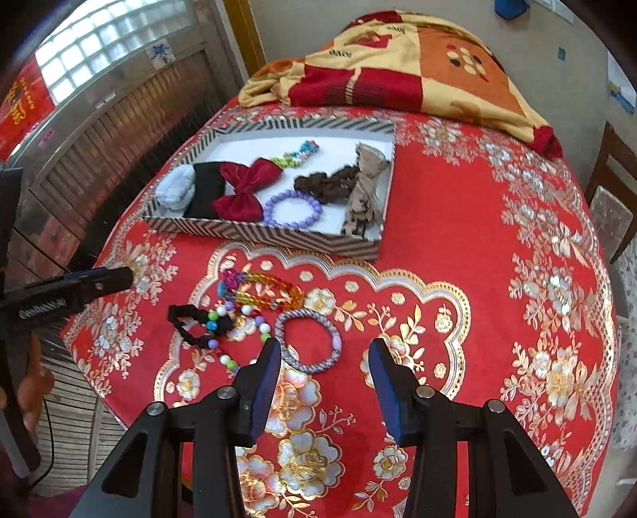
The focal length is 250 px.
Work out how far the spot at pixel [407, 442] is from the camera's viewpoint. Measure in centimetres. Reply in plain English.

The spot at pixel [407, 442] sits about 6.2 cm away.

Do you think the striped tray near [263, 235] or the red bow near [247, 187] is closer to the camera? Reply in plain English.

It looks like the striped tray is nearer.

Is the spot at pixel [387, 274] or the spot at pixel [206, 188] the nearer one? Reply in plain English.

I'd say the spot at pixel [387, 274].

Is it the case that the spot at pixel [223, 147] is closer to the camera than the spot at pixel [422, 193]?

no

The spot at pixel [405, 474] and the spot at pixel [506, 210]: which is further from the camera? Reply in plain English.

Looks like the spot at pixel [506, 210].

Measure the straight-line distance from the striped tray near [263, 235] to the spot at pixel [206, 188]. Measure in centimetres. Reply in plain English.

Around 12.4 cm.

